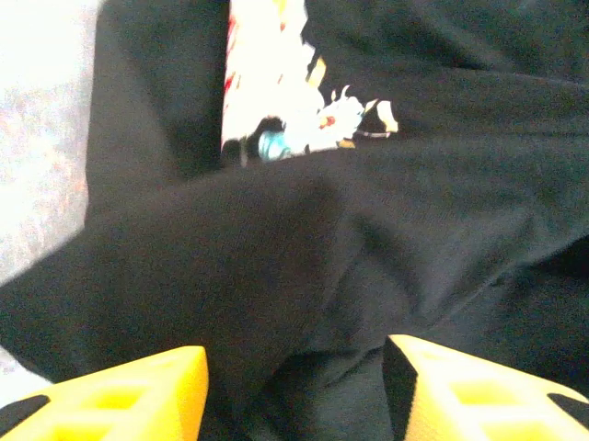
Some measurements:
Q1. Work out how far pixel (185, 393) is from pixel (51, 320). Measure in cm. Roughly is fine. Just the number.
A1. 7

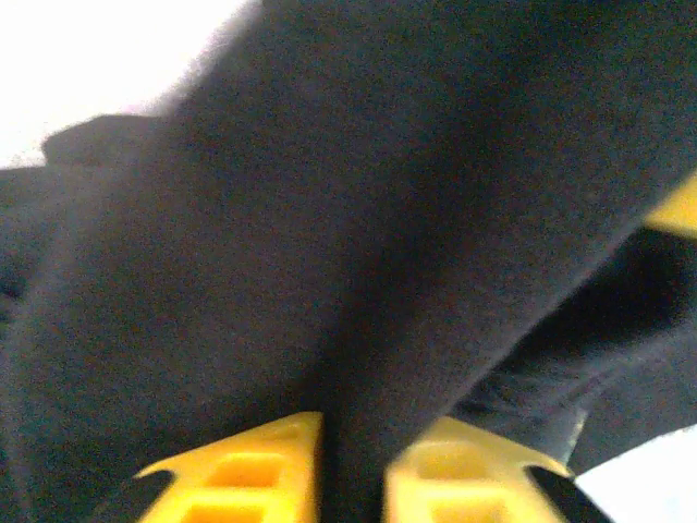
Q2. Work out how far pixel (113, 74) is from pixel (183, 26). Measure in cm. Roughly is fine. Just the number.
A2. 5

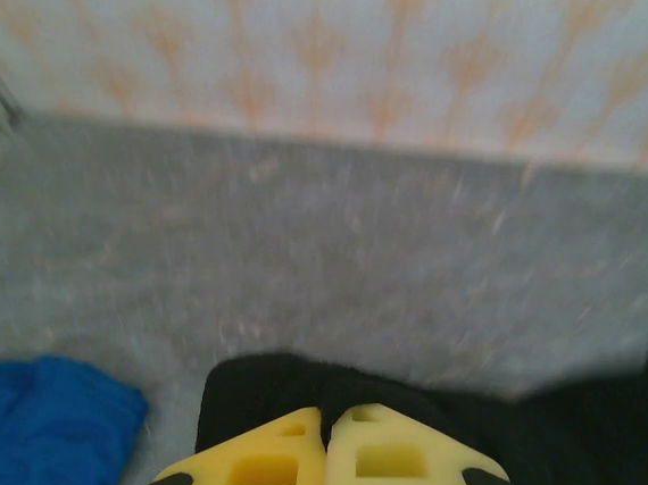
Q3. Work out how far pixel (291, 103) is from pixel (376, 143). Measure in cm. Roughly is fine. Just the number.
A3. 10

